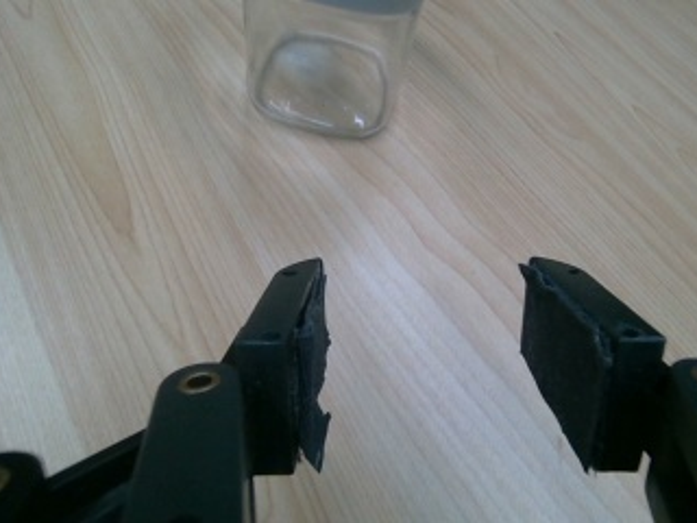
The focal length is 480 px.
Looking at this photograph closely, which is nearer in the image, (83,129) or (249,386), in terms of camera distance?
(249,386)

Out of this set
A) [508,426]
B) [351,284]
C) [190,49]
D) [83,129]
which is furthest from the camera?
[190,49]

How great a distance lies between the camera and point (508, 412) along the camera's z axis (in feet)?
0.583

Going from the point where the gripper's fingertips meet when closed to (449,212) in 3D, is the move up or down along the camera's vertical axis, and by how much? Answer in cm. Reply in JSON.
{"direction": "up", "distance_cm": 3.0}

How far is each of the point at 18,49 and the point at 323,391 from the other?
22.0 centimetres

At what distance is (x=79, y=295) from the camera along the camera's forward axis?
18.0cm

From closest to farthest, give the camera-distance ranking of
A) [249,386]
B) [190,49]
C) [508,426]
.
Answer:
[249,386] → [508,426] → [190,49]

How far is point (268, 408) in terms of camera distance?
0.241ft

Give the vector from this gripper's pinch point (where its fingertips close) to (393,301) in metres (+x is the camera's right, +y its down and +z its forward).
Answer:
(0.001, 0.010, 0.084)

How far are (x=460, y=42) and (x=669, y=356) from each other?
0.710 feet

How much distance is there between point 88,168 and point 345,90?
0.420ft

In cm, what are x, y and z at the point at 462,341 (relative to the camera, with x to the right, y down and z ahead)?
(4.7, 3.2, 19.0)

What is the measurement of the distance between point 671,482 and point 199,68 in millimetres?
257

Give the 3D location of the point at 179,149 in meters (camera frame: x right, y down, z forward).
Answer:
(-0.076, -0.051, 0.220)

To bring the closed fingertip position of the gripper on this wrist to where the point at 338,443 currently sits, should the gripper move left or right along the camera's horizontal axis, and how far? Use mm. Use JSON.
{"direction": "left", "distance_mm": 21}

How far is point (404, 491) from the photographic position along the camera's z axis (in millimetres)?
160

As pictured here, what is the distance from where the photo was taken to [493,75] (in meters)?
0.282

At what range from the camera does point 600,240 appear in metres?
0.228

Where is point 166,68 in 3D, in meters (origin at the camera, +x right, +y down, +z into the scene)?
(-0.091, -0.097, 0.245)

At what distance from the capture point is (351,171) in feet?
0.749

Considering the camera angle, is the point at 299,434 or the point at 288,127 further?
the point at 288,127

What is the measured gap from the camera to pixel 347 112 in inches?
9.61

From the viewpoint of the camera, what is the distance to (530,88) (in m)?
0.281

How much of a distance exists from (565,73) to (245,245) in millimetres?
235

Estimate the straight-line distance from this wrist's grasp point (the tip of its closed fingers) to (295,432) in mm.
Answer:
49

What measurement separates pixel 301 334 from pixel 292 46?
23.1 cm

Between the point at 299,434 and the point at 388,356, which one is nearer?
the point at 299,434
